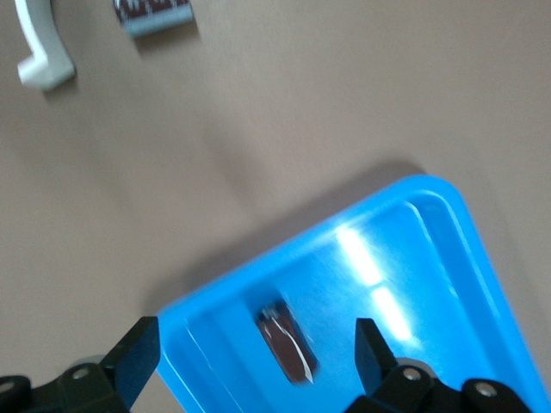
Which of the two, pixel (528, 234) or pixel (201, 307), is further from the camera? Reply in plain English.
Looks like pixel (528, 234).
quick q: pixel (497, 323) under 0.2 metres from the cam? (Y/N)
N
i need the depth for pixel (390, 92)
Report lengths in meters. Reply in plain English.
Close to 0.257 metres.
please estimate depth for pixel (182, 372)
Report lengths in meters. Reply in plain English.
Its depth is about 0.258 metres.
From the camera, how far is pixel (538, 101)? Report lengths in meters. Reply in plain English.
0.266 metres, roughly.
